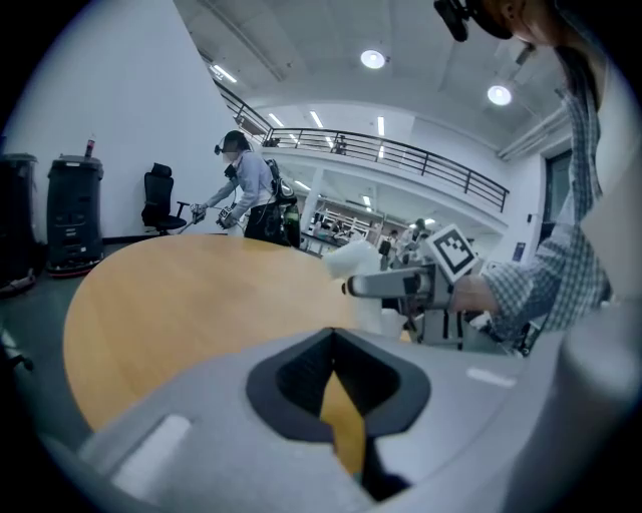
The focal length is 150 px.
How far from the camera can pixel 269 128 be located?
379.5 centimetres

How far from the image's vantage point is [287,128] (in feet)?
12.036

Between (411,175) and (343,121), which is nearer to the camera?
(411,175)

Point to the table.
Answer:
[181,292]

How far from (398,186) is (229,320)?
3590mm

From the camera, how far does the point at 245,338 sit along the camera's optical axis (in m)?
0.217

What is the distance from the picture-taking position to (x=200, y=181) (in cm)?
176.4

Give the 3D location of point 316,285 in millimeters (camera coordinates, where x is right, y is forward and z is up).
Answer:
(-26, 508, -102)

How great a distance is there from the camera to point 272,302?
0.341 meters

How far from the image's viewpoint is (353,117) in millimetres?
4171

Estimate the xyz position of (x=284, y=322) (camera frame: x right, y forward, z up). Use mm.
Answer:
(-82, 290, -138)

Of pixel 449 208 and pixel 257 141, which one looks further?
pixel 257 141

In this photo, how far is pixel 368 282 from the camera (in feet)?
0.550

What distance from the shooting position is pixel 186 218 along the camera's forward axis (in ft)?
5.777

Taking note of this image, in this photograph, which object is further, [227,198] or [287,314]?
[227,198]

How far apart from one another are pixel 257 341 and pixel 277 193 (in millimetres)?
1091

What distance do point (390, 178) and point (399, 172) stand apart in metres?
0.233

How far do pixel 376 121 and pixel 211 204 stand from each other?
578.7cm
